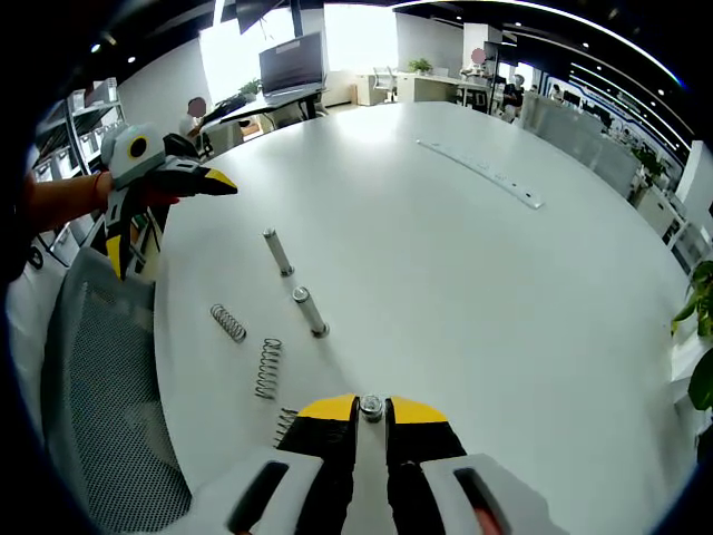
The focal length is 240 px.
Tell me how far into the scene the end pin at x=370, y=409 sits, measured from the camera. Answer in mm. 104 mm
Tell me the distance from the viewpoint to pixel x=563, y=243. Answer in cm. 25.6 cm
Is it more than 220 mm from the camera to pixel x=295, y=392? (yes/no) no
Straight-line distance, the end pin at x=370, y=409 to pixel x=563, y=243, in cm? 34.7 cm
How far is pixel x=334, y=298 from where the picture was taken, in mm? 223 mm
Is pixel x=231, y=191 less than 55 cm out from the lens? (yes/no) yes
